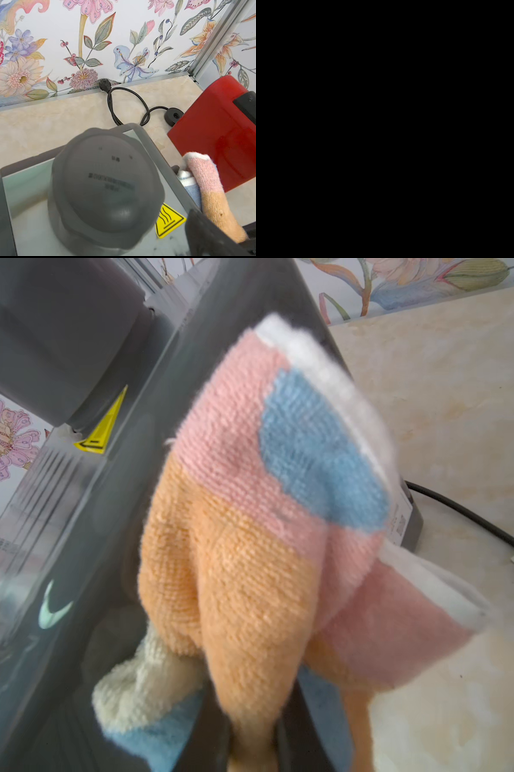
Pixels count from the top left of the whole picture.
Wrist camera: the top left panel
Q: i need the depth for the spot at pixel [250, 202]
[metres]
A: 0.558 m
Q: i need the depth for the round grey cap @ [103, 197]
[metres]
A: 0.113 m
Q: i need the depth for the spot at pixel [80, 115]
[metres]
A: 0.536 m
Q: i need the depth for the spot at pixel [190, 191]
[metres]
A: 0.213 m
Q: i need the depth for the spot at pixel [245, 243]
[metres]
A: 0.214 m
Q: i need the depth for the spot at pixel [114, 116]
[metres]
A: 0.529 m
